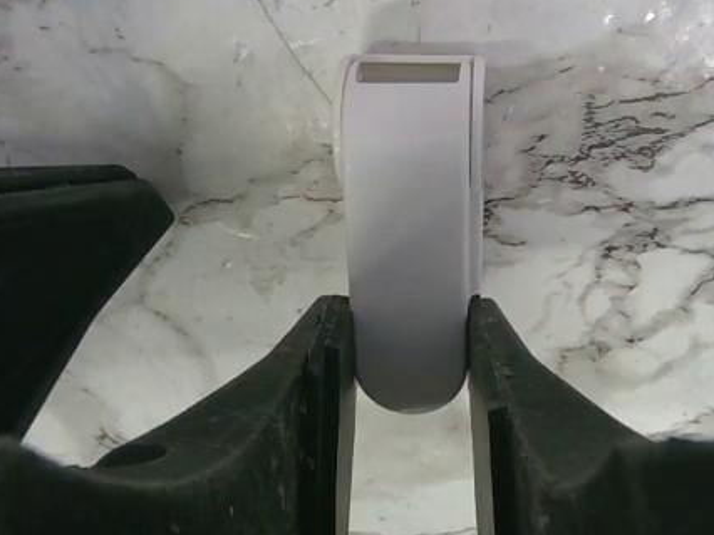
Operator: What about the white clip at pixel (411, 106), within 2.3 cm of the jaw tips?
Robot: no
